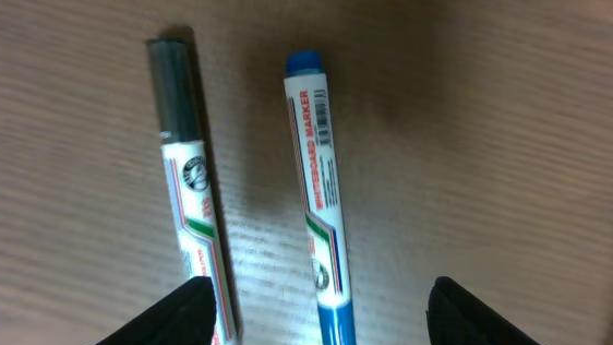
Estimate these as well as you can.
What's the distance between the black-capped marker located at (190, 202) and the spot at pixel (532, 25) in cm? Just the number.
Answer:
15.2
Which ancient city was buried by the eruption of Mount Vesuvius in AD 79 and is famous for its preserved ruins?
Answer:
Pompeii
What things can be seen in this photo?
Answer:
Two whiteboard markers, a brown surface, dark gripper tips
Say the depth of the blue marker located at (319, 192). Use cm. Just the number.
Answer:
13.5
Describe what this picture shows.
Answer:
Two whiteboard markers, one with a black cap and one with blue ends, lie on a shiny brown surface, with the dark tips of a gripper at the bottom edge.
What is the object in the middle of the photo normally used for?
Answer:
It is used for writing or drawing on a whiteboard.
